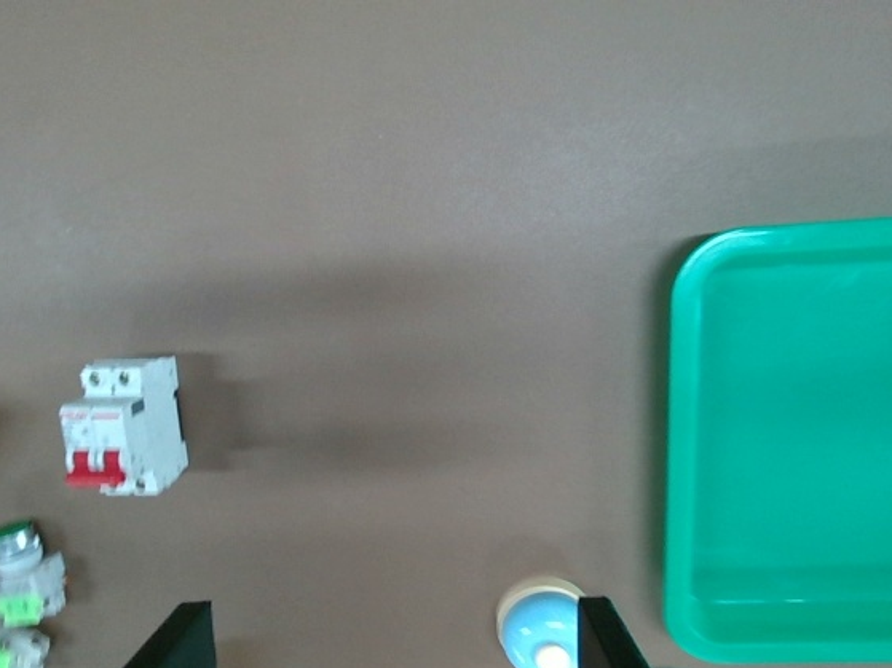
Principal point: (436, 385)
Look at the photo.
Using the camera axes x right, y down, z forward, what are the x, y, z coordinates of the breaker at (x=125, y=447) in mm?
(-169, 34, 333)
